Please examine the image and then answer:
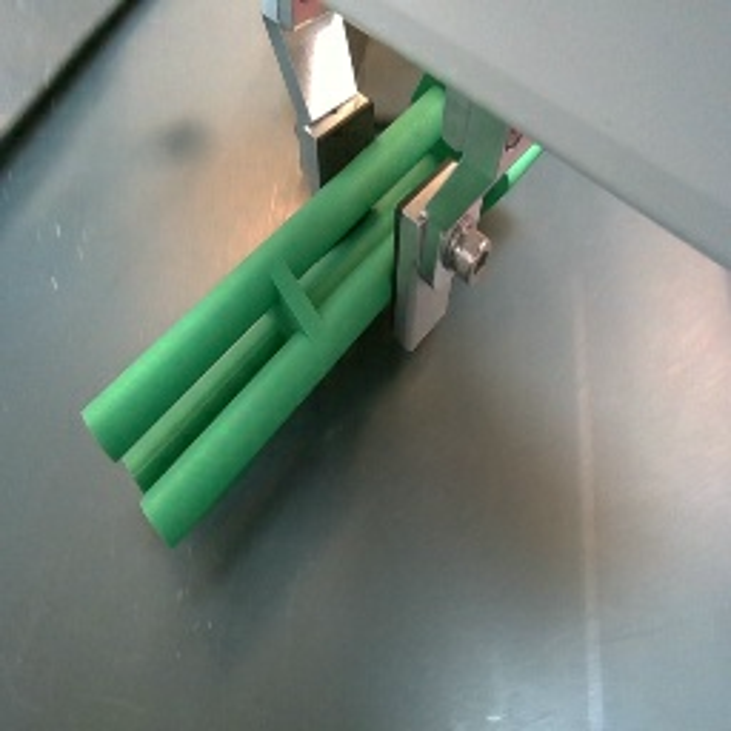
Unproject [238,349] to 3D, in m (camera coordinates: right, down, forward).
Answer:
(-0.036, -0.004, 0.135)

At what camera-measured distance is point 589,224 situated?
0.572ft

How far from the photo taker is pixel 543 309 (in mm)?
157

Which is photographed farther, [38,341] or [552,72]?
[38,341]

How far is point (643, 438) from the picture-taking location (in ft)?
0.44

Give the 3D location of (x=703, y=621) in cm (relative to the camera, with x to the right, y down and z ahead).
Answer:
(8.7, 4.8, 11.1)

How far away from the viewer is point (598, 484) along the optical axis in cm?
12.8

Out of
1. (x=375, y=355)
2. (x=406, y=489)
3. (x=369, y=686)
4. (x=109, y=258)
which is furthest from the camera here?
(x=109, y=258)

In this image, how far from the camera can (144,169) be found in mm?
200

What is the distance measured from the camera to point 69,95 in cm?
22.9

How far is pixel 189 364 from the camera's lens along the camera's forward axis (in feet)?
0.38

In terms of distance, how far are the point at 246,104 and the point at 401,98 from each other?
0.251 feet

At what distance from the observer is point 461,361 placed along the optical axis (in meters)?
0.15

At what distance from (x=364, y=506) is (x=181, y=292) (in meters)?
0.09

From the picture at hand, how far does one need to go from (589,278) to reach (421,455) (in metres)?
0.08

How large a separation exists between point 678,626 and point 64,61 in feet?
1.00

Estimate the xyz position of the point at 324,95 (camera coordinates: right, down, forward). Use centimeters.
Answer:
(-1.1, -6.6, 14.4)

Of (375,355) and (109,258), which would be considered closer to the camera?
(375,355)

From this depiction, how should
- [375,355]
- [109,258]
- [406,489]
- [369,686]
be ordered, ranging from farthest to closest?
[109,258] → [375,355] → [406,489] → [369,686]

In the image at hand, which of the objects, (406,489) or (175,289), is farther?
(175,289)

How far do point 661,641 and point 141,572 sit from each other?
13.6 cm

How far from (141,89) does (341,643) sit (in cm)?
22.6

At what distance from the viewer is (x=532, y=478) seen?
130 mm
